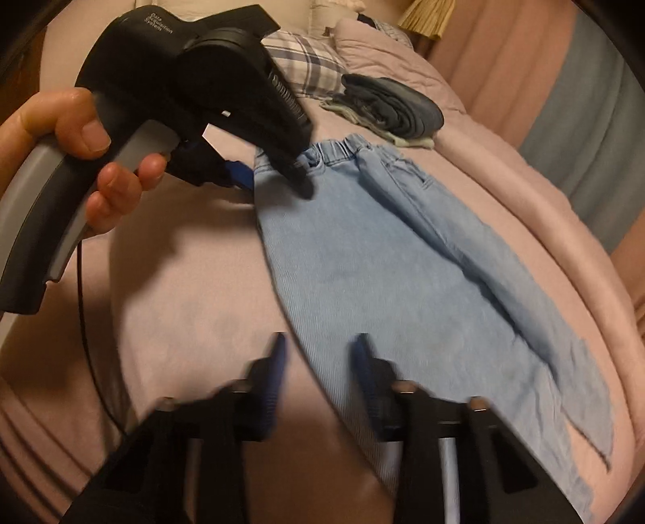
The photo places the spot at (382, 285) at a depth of 15.2 centimeters.
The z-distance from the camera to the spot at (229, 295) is 12.4 centimeters.
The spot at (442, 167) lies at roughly 39.0 centimeters from the camera.
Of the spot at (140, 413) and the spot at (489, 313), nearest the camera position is the spot at (140, 413).
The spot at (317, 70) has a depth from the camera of 43.8 centimeters.
